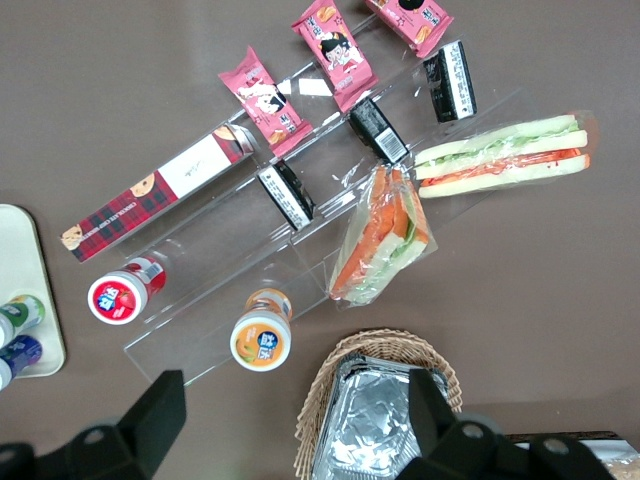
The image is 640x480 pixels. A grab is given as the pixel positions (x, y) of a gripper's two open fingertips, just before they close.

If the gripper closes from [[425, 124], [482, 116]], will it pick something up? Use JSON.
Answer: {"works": false, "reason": "blocked"}

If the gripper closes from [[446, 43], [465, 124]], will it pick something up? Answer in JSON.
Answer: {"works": false, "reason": "blocked"}

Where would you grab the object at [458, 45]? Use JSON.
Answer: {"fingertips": [[420, 93], [474, 81]]}

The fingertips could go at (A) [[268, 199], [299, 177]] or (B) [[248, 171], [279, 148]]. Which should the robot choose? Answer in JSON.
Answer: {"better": "A", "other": "slips"}

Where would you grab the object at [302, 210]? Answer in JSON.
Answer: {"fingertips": [[269, 207], [306, 182]]}

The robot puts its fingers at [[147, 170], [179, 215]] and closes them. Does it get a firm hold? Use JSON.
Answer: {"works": true}

